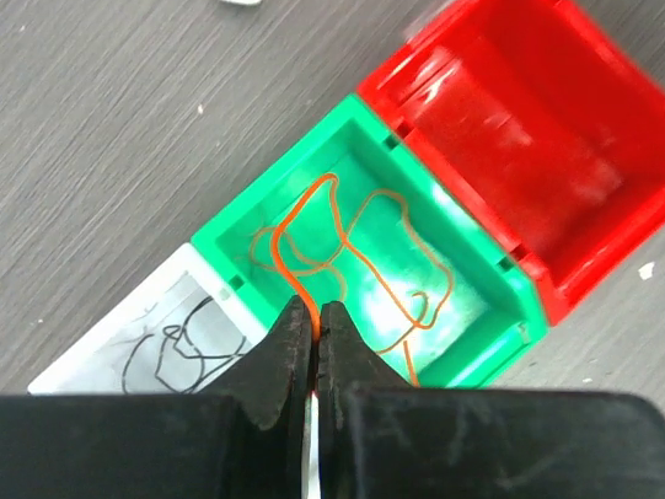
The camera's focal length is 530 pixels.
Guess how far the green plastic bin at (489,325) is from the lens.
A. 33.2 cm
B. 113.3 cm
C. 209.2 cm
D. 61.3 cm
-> A.
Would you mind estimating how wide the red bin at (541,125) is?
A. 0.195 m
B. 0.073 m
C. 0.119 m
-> C.
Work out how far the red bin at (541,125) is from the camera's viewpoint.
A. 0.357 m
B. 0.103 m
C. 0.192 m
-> A.
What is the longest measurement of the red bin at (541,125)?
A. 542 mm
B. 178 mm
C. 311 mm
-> B.
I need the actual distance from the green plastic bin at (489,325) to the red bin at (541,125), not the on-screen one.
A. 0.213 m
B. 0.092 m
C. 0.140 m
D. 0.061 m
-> C.
